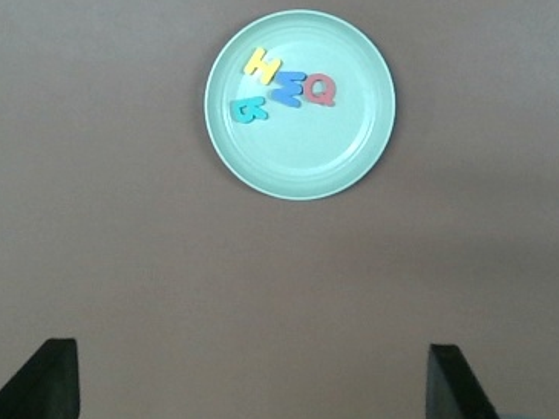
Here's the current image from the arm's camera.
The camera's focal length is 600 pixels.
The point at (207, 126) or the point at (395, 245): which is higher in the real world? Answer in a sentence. The one that's higher is the point at (207, 126).
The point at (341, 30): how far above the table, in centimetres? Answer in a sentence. Relative to the table, the height of the point at (341, 30) is 1.8 cm.
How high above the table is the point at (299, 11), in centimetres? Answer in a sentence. Relative to the table, the height of the point at (299, 11) is 2.5 cm.
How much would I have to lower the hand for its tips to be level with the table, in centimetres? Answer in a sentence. The tool tip's height over the table is 49.5 cm.
